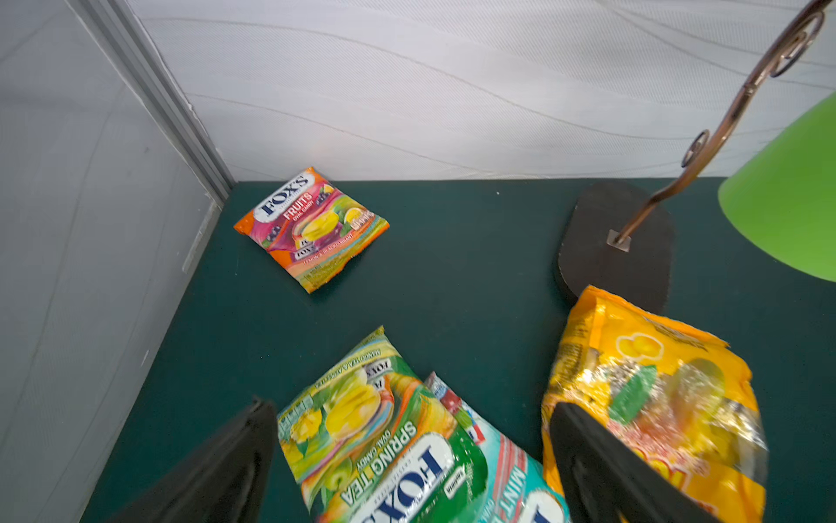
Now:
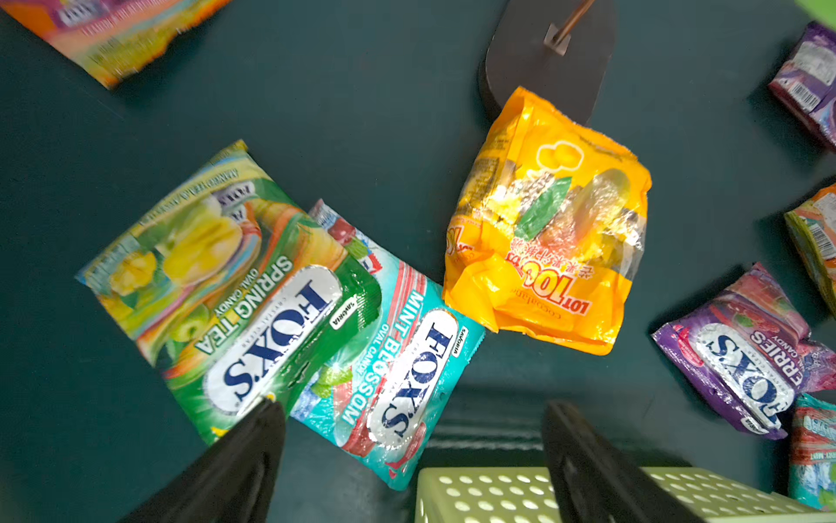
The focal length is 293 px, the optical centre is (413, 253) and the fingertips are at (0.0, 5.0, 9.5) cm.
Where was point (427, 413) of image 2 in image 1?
out of view
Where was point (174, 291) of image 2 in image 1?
[330, 443]
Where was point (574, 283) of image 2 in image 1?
[689, 479]
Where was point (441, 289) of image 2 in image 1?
[541, 468]
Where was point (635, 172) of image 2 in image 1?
[726, 361]
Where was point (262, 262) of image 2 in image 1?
[393, 425]
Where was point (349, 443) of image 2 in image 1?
out of view
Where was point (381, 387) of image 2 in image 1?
out of view
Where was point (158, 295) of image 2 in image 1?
[320, 445]
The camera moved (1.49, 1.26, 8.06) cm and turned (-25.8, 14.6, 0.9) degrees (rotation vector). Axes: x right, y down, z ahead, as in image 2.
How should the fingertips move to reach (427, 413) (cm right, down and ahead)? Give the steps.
Match in image 1: out of view, so can't triangulate
Depth ≈ 21.6 cm
Right of the camera ≈ 1.0 cm
Down from the camera ≈ 11.1 cm
From the fingertips = (right, down, depth) − fingertips = (1.0, 11.1, 21.6) − (0.0, 5.0, 9.5) = (1.0, 6.1, 12.1) cm
Would the fingertips close on that exact spot? no
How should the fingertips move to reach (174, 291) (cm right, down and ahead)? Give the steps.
Match in image 1: (330, 443)
Lens distortion: small
Corrected for the turn = (330, 443) rotated by (25.8, -14.6, -0.9) degrees = (265, 301)
Disparity in x = 265 − 174 = 91 px
Pixels from centre = 265 − 413 = -148 px
Depth = (focal length × move right − pixels from centre × move ahead) ÷ disparity = (293 × 1.49 − (-148) × 8.06) ÷ 91 = (436.57 − (-1192.88)) ÷ 91 = 1629.45 ÷ 91 = 17.9 cm
Right of the camera = (x − centre x) × depth ÷ focal length = (174 − 413) × 17.9 ÷ 293 = -14.6 cm
Down from the camera = (y − centre y) × depth ÷ focal length = (291 − 253) × 17.9 ÷ 293 = 2.3 cm
From the fingertips = (right, down, depth) − fingertips = (-14.6, 2.3, 17.9) − (0.0, 5.0, 9.5) = (-14.6, -2.7, 8.4) cm
Would the fingertips close on that exact spot? no
